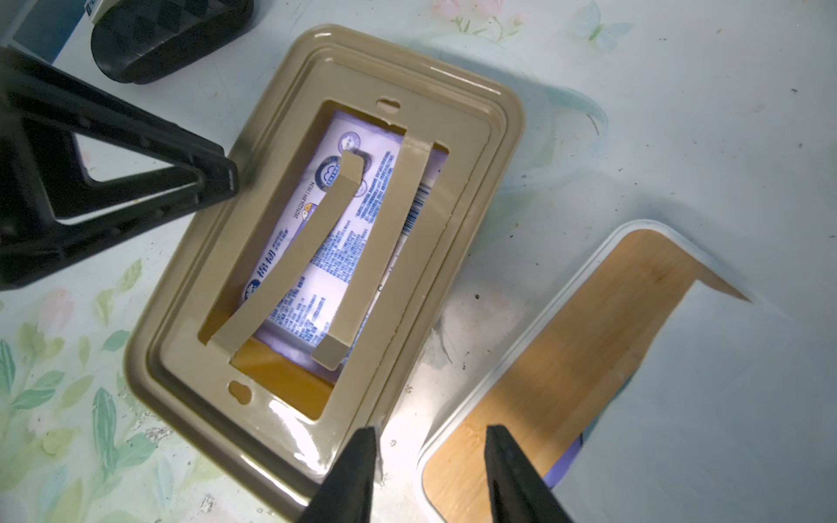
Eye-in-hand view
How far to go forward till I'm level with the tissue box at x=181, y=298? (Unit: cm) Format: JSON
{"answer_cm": 8.8}
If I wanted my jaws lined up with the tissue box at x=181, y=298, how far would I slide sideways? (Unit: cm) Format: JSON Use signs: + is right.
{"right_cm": -14.7}
